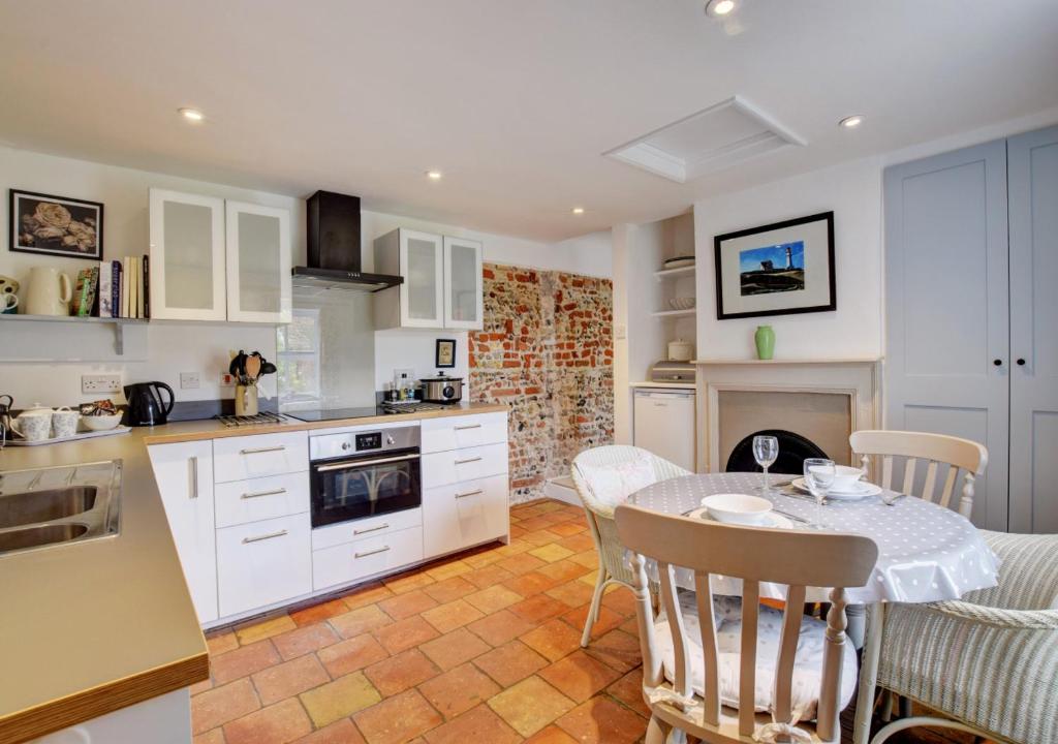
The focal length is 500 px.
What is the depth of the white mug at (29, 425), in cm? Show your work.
Endpoints: (11, 425), (51, 425)
True span ≈ 16.9 cm
Span in pixels = 51 − 11 = 40 px
Distance from the camera = focal length × true span ÷ span in pixels = 500 × 16.9 ÷ 40 = 211.2 cm
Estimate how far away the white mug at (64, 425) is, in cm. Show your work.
Endpoints: (66, 407), (66, 438)
True span ≈ 13.4 cm
Span in pixels = 438 − 407 = 31 px
Distance from the camera = focal length × true span ÷ span in pixels = 500 × 13.4 ÷ 31 = 216.1 cm
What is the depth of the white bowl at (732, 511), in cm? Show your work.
Endpoints: (701, 505), (772, 511)
True span ≈ 21.4 cm
Span in pixels = √((772 − 701)² + (511 − 505)²) = 71 px
Distance from the camera = focal length × true span ÷ span in pixels = 500 × 21.4 ÷ 71 = 150.7 cm
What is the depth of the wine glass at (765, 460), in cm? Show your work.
Endpoints: (766, 435), (766, 492)
True span ≈ 19.8 cm
Span in pixels = 492 − 435 = 57 px
Distance from the camera = focal length × true span ÷ span in pixels = 500 × 19.8 ÷ 57 = 173.7 cm
